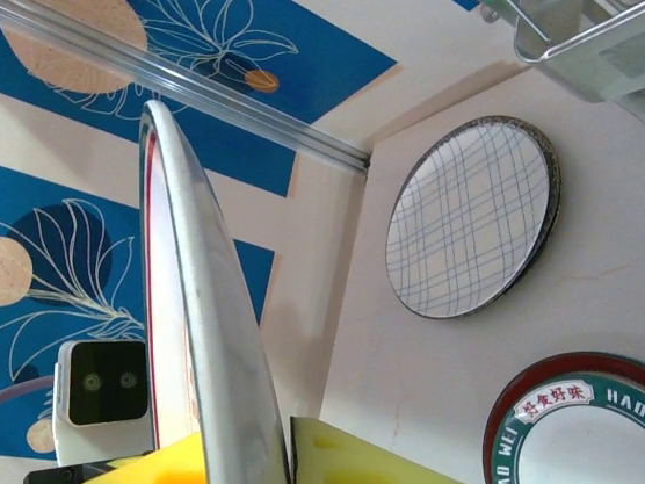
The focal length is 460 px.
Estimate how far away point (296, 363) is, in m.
0.87
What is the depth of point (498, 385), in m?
0.52
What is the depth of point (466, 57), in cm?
61.2
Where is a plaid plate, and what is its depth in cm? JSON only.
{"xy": [471, 221], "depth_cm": 57.1}
